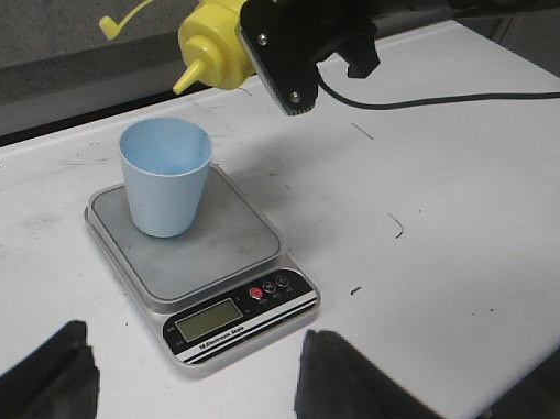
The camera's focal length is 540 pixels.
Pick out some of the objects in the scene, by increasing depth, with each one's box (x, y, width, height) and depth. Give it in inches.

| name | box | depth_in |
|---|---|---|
| silver digital kitchen scale | [86, 166, 234, 208] | 17.9 |
| light blue cup | [120, 118, 92, 120] | 18.4 |

